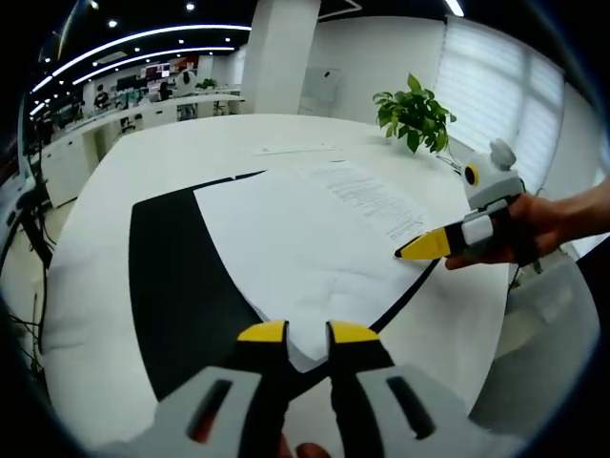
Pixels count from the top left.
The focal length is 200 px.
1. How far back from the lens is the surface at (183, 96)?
2845 millimeters.
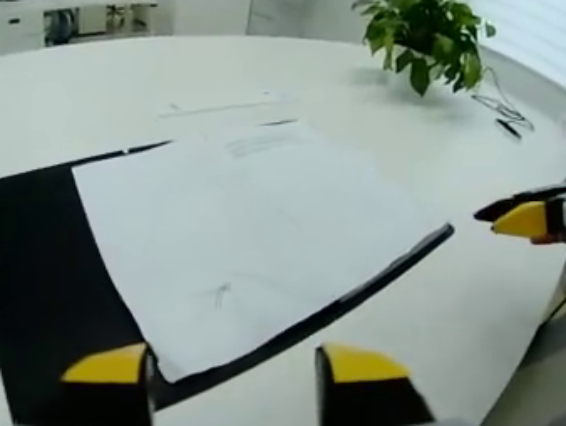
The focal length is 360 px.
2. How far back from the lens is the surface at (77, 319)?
229 millimeters.
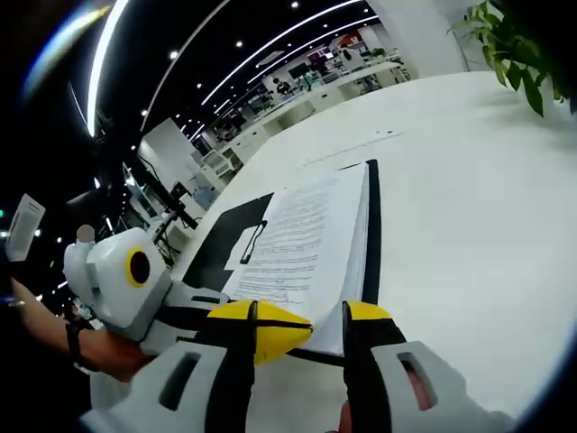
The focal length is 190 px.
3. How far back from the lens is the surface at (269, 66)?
4476 millimeters.
